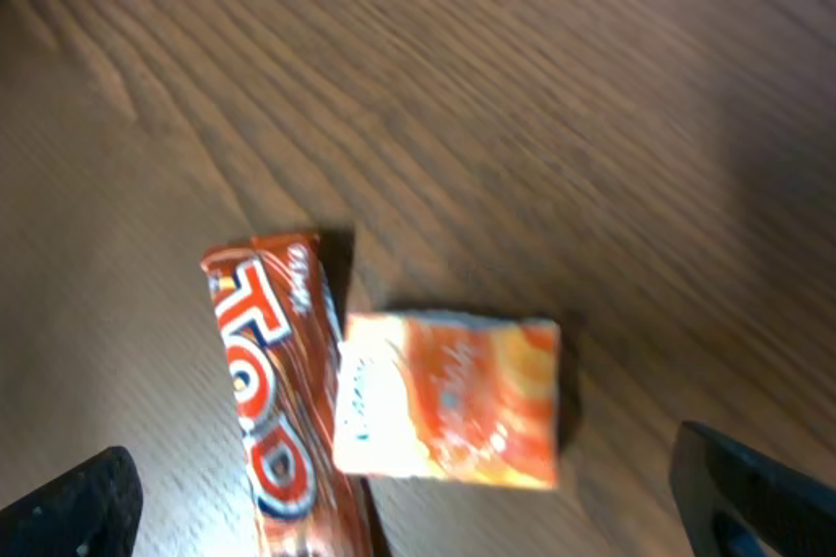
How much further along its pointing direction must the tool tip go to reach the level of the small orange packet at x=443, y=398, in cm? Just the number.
6.4
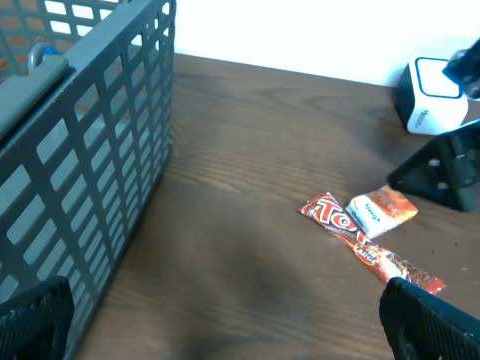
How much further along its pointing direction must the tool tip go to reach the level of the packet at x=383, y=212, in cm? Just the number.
27.5
